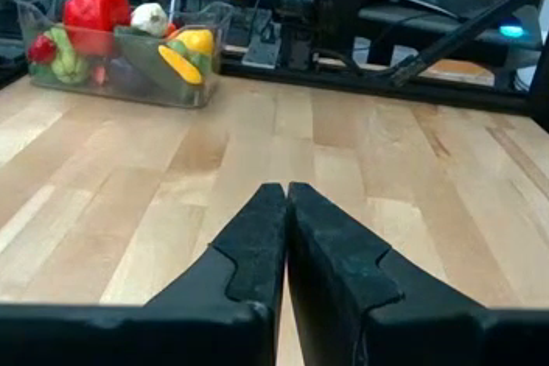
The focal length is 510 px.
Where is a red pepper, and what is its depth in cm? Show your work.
Position in the image: (97, 10)
Edge pixels: (64, 21), (129, 21)
Span in pixels = 129 - 64 = 65 px
Actual span: about 7.8 cm
Distance from the camera = focal length * actual span / span in pixels = 510 * 7.8 / 65 = 61.2 cm
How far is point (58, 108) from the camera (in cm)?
57.9
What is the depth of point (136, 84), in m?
0.616
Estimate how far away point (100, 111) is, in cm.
58.3
